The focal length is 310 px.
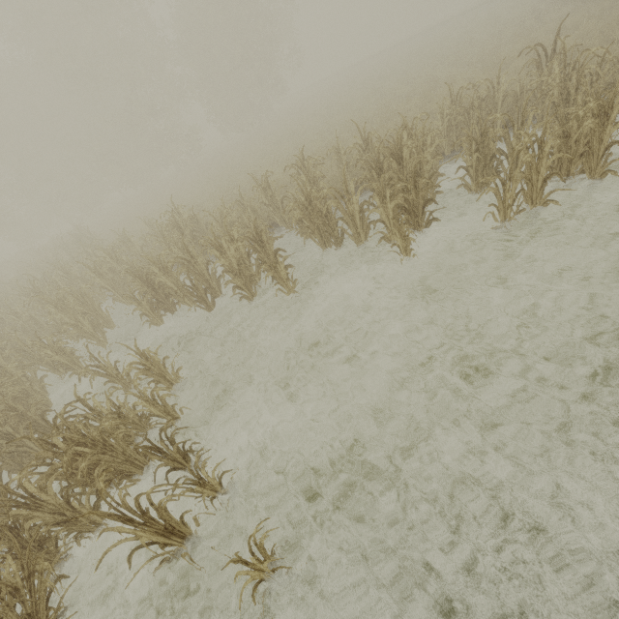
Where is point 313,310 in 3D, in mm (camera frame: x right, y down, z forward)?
(93, 31, 6621)

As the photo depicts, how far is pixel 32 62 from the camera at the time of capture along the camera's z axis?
2525cm

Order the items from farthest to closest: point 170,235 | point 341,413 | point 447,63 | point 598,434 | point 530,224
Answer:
point 447,63
point 170,235
point 530,224
point 341,413
point 598,434

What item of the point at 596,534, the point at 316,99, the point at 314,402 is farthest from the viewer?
the point at 316,99

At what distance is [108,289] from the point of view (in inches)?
392

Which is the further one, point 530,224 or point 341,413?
point 530,224

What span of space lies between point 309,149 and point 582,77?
1241 cm

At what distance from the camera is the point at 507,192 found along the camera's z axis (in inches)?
207

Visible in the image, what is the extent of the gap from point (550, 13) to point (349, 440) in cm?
2199

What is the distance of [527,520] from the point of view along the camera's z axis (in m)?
3.02

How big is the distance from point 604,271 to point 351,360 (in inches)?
160

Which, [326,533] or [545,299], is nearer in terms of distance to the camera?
[326,533]

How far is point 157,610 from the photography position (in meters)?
3.78

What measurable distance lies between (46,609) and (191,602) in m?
1.60

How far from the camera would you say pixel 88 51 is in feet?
70.2

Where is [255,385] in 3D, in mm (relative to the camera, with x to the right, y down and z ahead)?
(-999, 1413, 5762)

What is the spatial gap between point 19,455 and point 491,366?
8182mm

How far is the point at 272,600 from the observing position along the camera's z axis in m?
3.39

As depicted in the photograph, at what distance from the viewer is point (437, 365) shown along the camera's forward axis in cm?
467

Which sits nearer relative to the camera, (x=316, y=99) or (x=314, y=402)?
(x=314, y=402)
